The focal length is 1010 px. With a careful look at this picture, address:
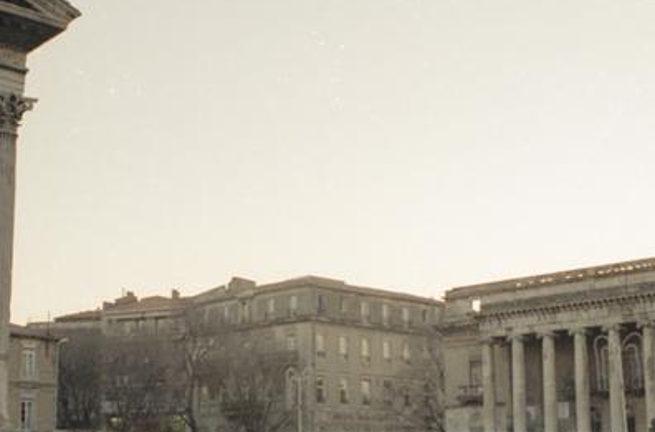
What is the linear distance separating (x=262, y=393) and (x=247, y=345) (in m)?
5.90

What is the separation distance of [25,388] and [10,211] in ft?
139

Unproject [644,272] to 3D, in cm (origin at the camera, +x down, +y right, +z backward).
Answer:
(388, 2145, -6954)

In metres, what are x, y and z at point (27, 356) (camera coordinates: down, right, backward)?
(8.97, -19.17, -63.65)

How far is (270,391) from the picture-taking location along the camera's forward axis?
235ft

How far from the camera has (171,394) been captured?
2814 inches

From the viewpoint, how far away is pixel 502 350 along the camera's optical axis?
7590 centimetres

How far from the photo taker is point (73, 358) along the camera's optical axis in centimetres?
7549

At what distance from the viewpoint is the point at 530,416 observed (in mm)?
73154

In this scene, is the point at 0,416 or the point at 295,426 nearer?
the point at 0,416

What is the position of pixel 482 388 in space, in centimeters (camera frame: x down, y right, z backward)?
(1305, 1170, -7649)

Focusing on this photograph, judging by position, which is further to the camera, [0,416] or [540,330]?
[540,330]

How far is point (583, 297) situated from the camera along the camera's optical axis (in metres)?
71.1

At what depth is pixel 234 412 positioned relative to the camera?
6963 cm

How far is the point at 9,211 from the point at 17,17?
15.0 ft

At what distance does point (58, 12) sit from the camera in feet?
81.4

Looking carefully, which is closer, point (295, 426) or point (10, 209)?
point (10, 209)

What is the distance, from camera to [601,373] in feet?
238

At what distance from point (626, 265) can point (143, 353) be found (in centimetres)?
3452

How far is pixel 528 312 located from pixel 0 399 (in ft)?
182

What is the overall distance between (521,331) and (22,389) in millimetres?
35115
